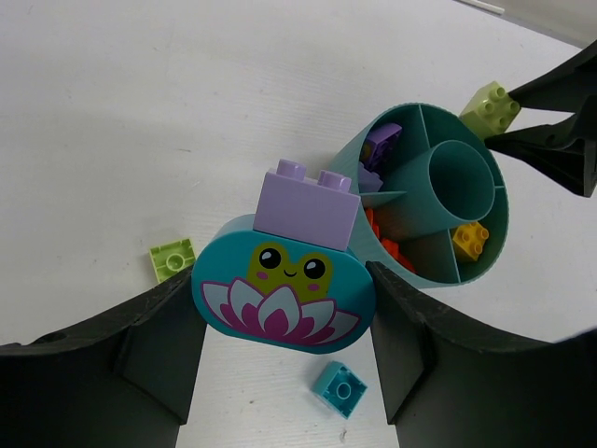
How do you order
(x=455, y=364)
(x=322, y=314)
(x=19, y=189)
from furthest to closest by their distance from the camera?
(x=19, y=189), (x=322, y=314), (x=455, y=364)

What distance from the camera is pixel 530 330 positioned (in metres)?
0.41

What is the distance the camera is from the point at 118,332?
77 mm

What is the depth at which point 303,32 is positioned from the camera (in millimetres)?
389

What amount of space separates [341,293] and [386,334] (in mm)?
20

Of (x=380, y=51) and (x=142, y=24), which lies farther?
(x=380, y=51)

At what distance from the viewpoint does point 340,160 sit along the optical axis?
295 mm

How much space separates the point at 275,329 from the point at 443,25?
50.1 cm

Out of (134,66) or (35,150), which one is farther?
(134,66)

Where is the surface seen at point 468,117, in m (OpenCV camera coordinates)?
(0.129, -0.087, 0.280)

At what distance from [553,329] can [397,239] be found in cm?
26.5

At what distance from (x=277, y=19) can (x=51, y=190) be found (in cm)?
27.3

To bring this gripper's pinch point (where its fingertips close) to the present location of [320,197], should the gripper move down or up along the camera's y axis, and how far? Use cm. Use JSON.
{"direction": "up", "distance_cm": 2.6}

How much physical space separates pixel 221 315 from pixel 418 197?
0.611 ft

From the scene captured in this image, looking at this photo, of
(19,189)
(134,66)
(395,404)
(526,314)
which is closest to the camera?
(395,404)

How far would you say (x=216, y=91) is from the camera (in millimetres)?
337

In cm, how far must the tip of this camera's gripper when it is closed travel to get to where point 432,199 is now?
14.6

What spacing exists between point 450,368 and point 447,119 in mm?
293

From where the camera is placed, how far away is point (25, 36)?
11.34 inches

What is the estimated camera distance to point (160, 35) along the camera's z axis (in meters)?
0.33

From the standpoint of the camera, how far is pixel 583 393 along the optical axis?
38 millimetres

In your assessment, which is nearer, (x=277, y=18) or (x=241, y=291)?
(x=241, y=291)

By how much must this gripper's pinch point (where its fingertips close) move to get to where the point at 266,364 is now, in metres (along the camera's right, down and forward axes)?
(-0.023, 0.096, 0.152)

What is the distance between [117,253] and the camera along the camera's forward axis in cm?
27.8

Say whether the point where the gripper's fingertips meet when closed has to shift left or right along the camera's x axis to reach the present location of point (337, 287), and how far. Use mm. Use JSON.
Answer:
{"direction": "right", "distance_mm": 18}

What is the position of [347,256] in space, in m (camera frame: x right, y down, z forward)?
(0.015, 0.009, 0.119)

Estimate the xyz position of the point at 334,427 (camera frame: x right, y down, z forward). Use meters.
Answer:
(0.028, 0.170, 0.310)
